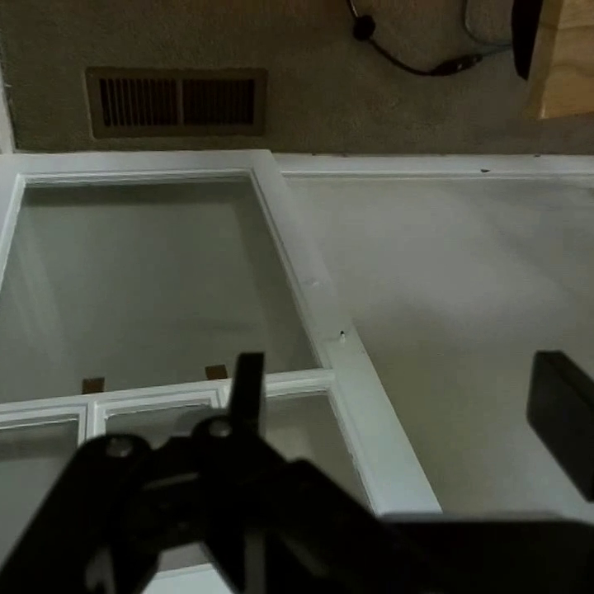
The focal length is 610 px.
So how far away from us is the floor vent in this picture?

113.1 centimeters

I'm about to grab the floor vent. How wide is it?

12.0 centimeters

